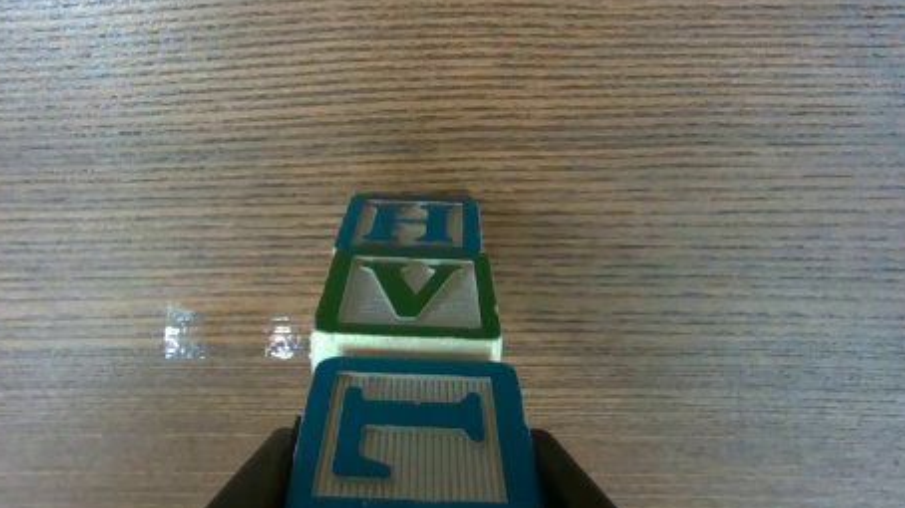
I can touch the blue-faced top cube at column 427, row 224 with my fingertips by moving 0.2 centimetres right, 1.5 centimetres up and 5.0 centimetres forward.
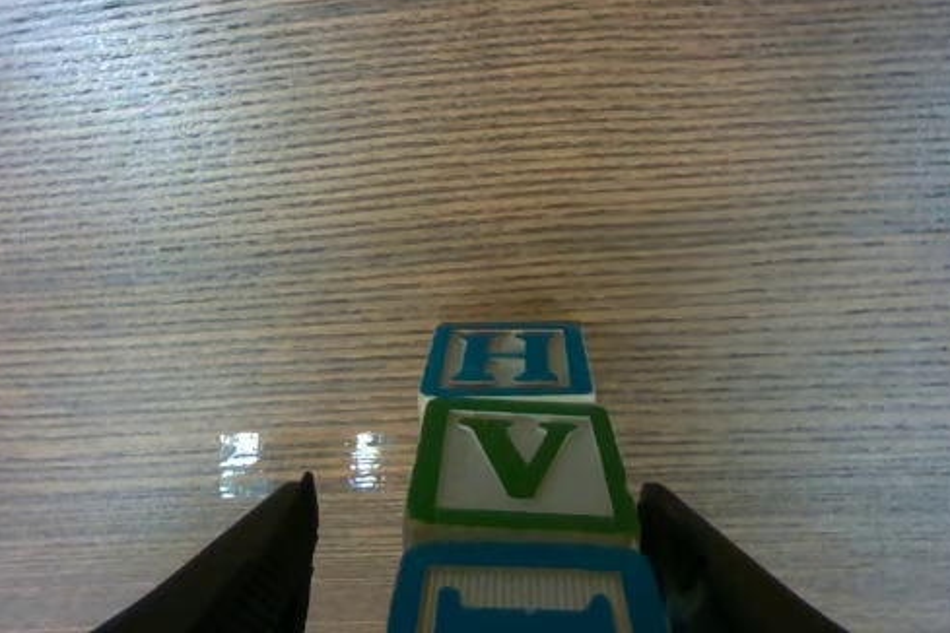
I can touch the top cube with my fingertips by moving 0.4 centimetres right, 1.2 centimetres up and 2.4 centimetres forward.
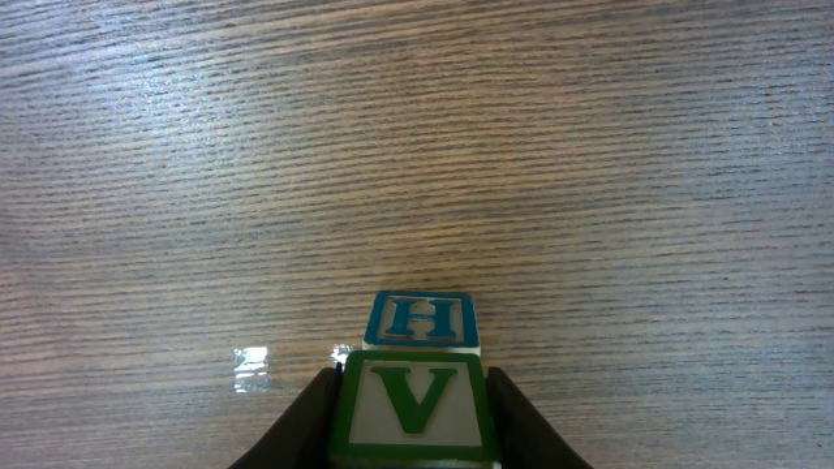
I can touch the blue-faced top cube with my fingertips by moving 0.2 centimetres right, 0.4 centimetres up and 2.0 centimetres forward.
